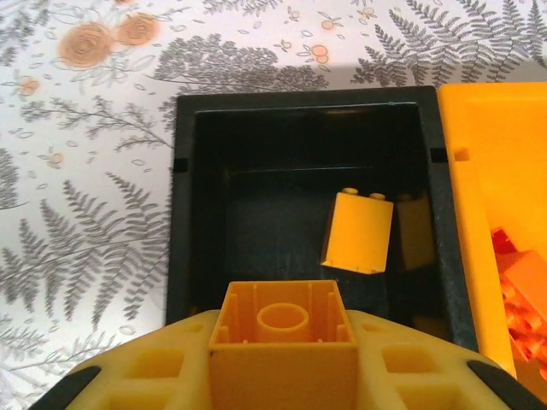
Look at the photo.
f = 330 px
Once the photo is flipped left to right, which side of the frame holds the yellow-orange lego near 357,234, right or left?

Left

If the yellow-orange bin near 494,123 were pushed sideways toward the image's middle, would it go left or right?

Left

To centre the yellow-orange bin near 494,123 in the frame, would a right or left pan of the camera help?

Right

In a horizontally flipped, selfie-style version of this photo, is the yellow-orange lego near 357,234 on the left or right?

Left

